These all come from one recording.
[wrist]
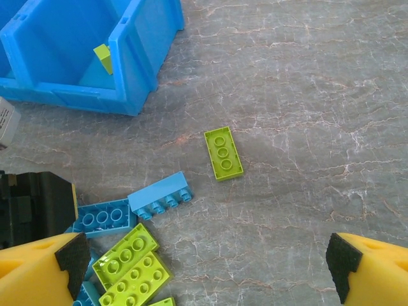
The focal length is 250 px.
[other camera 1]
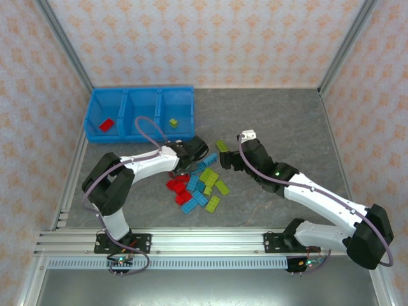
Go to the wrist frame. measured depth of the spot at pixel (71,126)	36.2 centimeters
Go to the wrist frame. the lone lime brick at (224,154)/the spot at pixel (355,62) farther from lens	the spot at pixel (355,62)
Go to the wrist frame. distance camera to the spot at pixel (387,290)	6.4 centimeters
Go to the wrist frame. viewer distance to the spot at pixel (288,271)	23.8 centimeters
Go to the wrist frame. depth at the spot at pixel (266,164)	29.2 centimeters
